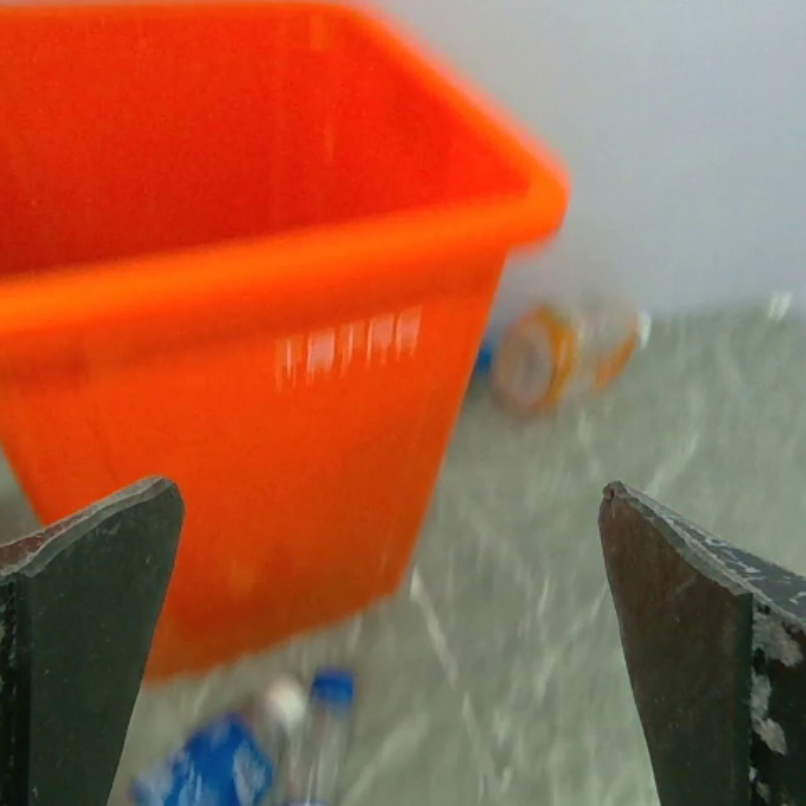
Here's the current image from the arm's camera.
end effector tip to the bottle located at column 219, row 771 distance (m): 0.375
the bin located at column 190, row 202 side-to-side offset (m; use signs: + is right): -0.165
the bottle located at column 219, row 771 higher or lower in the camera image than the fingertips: lower
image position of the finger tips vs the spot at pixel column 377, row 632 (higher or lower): higher
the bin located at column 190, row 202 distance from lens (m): 0.533
